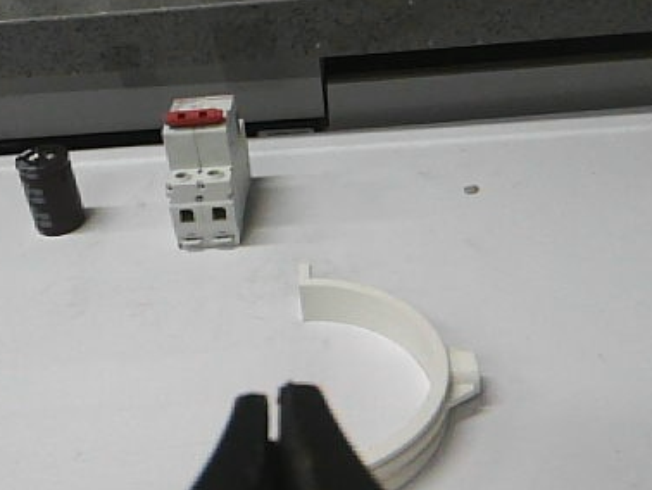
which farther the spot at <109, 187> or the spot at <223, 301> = the spot at <109, 187>
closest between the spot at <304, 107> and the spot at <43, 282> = the spot at <43, 282>
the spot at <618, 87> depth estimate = 564 millimeters
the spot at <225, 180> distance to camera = 446 millimeters
